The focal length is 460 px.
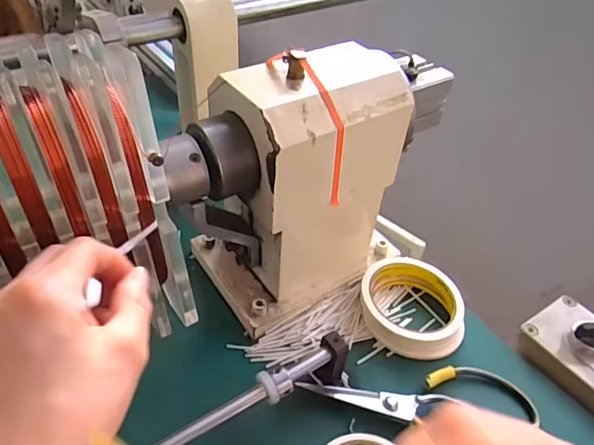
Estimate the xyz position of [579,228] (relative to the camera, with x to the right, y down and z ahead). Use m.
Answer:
(0.591, 0.012, 0.996)

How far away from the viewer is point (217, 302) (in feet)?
1.458

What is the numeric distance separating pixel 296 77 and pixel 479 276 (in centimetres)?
115.6

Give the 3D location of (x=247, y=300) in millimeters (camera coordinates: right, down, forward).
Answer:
(-46, 72, 428)

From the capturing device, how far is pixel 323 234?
0.408 meters

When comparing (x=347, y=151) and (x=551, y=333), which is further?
(x=551, y=333)

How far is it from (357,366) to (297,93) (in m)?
0.236

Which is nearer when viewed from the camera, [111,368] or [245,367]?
[111,368]

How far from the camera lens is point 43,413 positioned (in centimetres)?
17.2

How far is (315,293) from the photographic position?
44.1 cm

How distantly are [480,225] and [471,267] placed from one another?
0.474ft

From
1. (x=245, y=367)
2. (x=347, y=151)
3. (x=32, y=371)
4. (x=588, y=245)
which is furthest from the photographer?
(x=588, y=245)

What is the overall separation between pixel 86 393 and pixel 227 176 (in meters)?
0.179

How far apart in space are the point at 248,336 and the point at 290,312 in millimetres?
44

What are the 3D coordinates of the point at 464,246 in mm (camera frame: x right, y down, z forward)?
(479, 68, 1344)

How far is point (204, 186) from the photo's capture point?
326 millimetres

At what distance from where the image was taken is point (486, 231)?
1.261 metres

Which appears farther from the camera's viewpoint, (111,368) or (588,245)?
(588,245)

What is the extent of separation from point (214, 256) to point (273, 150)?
7.34 inches

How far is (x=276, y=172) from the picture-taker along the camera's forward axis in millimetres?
321

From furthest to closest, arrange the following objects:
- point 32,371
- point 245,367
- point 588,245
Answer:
point 588,245 > point 245,367 > point 32,371

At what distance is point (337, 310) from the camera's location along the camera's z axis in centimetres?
44.2

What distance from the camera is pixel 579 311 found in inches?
17.88
